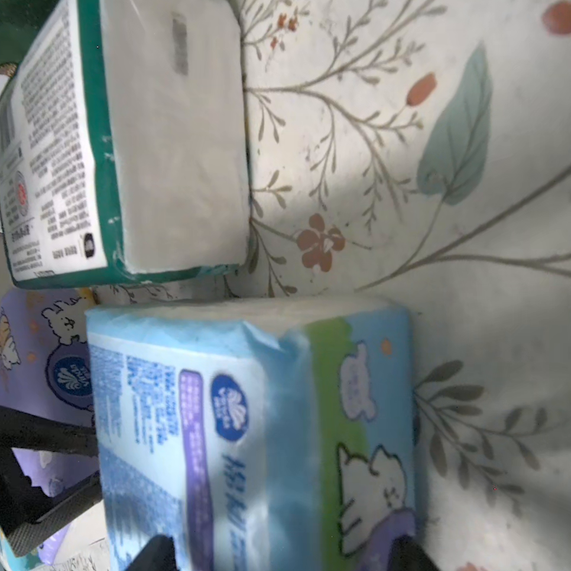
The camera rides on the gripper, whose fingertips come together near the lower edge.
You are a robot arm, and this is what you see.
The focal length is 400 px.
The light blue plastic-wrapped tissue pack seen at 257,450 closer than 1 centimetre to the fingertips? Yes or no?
no

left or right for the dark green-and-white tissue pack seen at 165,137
Left!

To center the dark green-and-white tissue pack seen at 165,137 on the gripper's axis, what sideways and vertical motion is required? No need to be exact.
Left 4 centimetres, up 8 centimetres.

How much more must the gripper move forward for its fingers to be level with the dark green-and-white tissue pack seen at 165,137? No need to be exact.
Approx. 8 centimetres.

